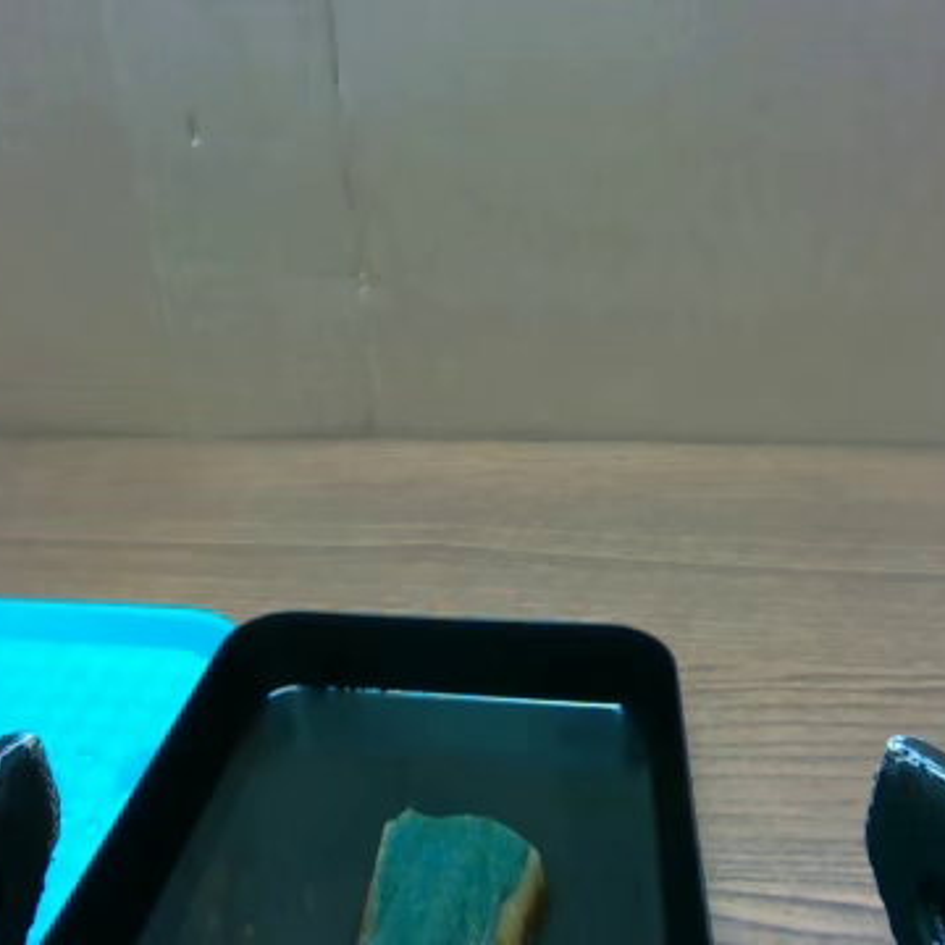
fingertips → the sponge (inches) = 7.5
